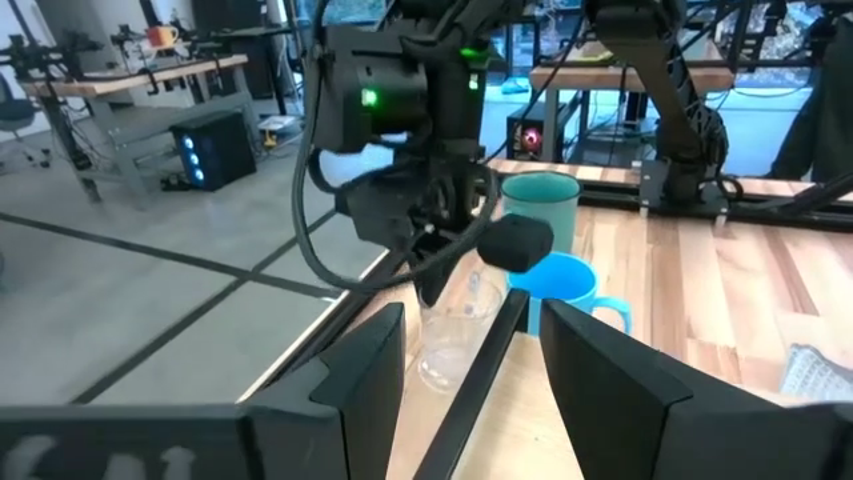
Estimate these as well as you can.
Which way along the left-right axis of the frame is the blue mug near x=561, y=279 from the hand?
=> right
left or right: which way must the handle near x=605, y=302 be moved to line up with the gripper?
=> left
